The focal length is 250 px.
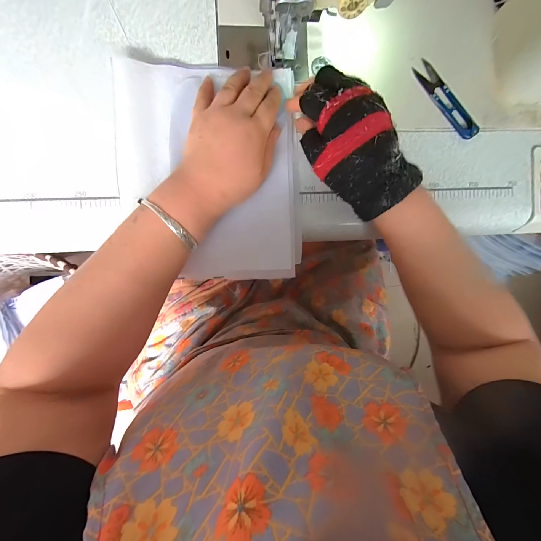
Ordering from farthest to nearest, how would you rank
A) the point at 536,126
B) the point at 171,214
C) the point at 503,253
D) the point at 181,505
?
the point at 503,253 > the point at 536,126 > the point at 171,214 > the point at 181,505

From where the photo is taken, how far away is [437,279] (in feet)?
0.801

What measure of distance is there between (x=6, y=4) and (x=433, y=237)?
499 mm

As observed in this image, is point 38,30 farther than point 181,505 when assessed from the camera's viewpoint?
Yes

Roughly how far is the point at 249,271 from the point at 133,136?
186 mm

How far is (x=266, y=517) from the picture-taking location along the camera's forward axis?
0.123 m

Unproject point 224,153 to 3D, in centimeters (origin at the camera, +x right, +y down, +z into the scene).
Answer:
(-4.2, -10.7, 22.9)

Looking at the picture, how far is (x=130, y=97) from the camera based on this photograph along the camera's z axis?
0.851 feet

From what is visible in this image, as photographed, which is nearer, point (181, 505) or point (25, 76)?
point (181, 505)

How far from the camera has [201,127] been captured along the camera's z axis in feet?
0.777

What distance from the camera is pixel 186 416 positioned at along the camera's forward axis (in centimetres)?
19.2

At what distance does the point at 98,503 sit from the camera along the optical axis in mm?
146

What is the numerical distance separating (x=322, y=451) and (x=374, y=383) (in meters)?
0.077

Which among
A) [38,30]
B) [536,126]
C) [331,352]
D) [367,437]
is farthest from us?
[536,126]

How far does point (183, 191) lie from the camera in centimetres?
21.9

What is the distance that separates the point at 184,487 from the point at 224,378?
3.13 inches

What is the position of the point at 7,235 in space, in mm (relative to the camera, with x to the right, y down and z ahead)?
(-540, -72, 514)

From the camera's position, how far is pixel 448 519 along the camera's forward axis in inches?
5.71

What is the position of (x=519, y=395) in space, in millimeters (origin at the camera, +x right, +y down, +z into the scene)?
(215, 108, 216)

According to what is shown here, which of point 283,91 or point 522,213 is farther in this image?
point 522,213

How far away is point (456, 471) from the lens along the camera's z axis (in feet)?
0.519

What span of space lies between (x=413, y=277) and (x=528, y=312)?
5.295 ft

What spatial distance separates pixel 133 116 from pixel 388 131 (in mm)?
252
